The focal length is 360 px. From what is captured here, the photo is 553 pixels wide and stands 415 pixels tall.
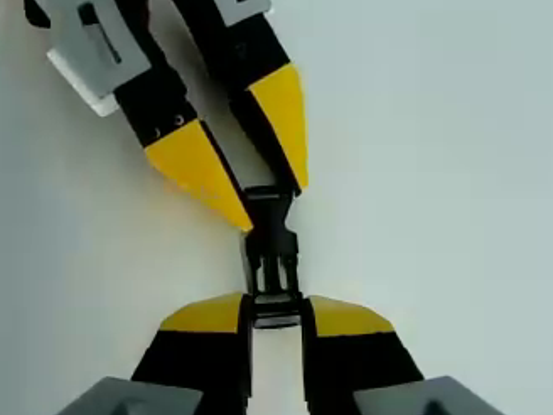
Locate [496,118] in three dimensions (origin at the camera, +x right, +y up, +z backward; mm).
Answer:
(129, 46, -172)

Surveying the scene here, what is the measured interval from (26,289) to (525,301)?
236 millimetres

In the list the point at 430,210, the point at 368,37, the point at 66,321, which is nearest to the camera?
the point at 66,321

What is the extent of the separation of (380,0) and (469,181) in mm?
124

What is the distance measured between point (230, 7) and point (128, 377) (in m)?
0.149

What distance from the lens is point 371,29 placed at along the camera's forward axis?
0.178m

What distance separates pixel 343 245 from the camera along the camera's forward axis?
0.477ft

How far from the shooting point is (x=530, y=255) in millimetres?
153

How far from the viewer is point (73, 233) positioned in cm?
13.4

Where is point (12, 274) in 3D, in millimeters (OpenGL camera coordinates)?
(-117, -36, -125)

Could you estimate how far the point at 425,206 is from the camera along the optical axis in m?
0.154

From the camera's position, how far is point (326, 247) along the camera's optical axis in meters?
0.145

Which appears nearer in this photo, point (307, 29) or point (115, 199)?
point (115, 199)

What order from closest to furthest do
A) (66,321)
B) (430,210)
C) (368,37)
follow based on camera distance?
(66,321) < (430,210) < (368,37)

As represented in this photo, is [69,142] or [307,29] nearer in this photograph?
[69,142]

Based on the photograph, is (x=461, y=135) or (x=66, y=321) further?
(x=461, y=135)

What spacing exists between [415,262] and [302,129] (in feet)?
0.252

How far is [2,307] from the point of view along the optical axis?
0.120 metres

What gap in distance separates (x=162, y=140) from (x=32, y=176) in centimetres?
8.1

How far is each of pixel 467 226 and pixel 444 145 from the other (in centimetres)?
4.3

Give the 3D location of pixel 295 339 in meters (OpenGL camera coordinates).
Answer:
(0.007, -0.054, -0.135)

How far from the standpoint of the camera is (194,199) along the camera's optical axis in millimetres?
144

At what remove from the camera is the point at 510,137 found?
17.0 cm
